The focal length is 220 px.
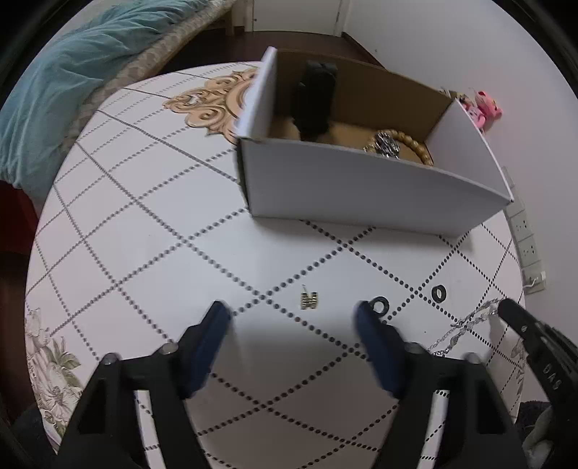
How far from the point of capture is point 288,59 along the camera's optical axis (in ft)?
0.424

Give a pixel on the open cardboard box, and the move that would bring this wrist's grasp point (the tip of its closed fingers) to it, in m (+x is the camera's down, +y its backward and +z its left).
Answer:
(361,188), offset (-0.064, 0.023, -0.037)

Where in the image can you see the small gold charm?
(310,300)

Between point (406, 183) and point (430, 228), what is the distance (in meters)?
0.070

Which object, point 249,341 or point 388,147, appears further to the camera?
point 388,147

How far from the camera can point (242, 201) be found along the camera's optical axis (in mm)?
149

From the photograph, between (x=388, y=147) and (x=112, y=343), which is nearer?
(x=112, y=343)

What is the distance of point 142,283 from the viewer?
12.2cm

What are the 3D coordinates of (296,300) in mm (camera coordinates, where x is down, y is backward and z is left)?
(33, -129, -4)

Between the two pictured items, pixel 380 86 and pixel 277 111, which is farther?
pixel 277 111

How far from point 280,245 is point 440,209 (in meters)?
0.108

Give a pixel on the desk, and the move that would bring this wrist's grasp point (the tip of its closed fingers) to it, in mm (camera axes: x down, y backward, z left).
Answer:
(152, 231), offset (-44, -4, 97)

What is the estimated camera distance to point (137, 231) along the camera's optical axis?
0.438 feet

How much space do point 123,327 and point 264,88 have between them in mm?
174

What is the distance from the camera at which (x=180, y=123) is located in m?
0.175

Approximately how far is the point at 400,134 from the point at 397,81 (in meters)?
0.059

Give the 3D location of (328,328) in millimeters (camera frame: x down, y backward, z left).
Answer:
(50, -124, -23)

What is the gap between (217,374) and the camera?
108 millimetres

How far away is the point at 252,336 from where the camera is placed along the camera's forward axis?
0.119 metres

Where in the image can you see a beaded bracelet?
(415, 143)

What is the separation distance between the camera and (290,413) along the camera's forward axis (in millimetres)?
104
